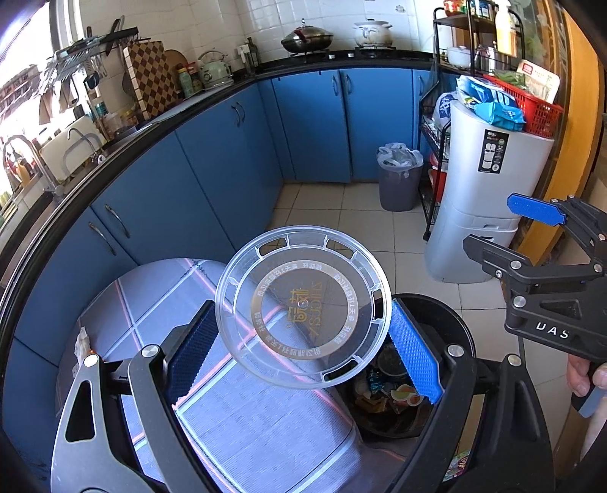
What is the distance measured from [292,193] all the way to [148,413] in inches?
60.27

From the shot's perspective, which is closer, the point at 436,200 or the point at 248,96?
the point at 436,200

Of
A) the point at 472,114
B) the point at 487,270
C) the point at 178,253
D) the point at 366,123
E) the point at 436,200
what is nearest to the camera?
the point at 487,270

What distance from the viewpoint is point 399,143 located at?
3.724 ft

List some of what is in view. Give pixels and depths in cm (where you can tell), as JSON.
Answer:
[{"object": "grey-blue checked cloth", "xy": [243, 425], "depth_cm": 19.4}, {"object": "black trash bin", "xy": [448, 315], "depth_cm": 30.1}, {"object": "clear round plastic lid", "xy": [304, 307]}, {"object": "grey lined bin", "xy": [398, 178], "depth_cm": 106.7}]

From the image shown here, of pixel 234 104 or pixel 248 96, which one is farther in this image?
pixel 248 96

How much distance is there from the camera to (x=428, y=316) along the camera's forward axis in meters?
0.343

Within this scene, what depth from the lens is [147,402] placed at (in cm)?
4.4

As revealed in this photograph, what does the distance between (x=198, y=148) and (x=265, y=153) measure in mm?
568

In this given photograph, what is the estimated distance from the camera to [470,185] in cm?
56.2

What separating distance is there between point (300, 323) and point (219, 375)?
198 mm

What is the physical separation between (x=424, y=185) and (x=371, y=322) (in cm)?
125.9

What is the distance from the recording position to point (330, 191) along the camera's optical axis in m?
1.473

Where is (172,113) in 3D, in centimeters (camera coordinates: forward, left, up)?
(67.7, 48.8, 49.1)

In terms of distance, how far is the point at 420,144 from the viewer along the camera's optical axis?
3.532 feet

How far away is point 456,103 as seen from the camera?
500 mm

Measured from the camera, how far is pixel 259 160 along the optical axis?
1.182 metres

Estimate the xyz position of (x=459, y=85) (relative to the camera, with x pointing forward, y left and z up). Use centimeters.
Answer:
(47.1, -48.4, 49.2)
